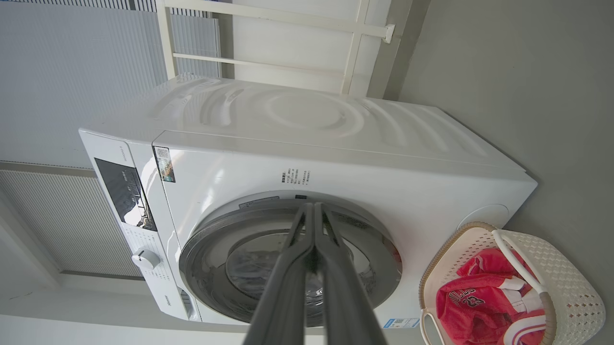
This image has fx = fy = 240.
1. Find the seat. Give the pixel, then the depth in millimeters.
no seat in this image
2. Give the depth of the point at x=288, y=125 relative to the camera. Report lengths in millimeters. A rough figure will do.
508 millimetres
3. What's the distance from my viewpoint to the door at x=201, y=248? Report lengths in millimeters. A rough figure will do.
456 millimetres
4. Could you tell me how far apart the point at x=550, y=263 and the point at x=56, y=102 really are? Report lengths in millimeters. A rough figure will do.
1959 millimetres
